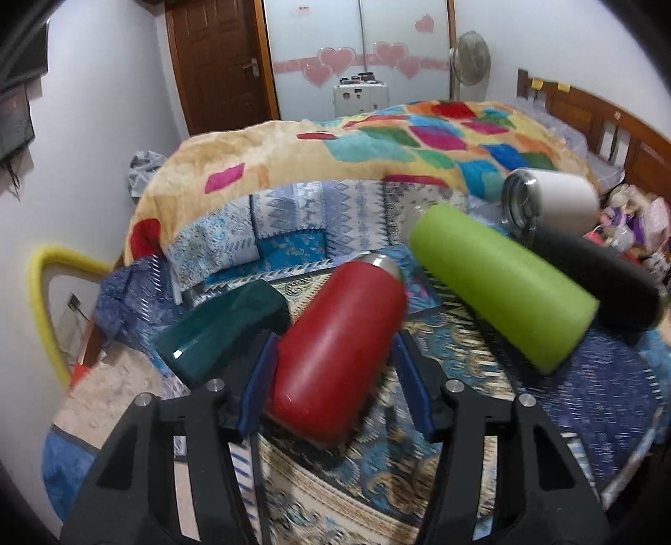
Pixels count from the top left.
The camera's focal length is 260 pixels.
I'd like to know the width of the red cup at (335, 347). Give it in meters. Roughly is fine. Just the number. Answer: 0.06
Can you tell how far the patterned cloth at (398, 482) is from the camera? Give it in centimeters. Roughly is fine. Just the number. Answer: 11
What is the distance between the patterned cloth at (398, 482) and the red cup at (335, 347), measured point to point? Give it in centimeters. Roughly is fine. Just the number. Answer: 9
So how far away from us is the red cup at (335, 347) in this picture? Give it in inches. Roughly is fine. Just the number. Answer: 5
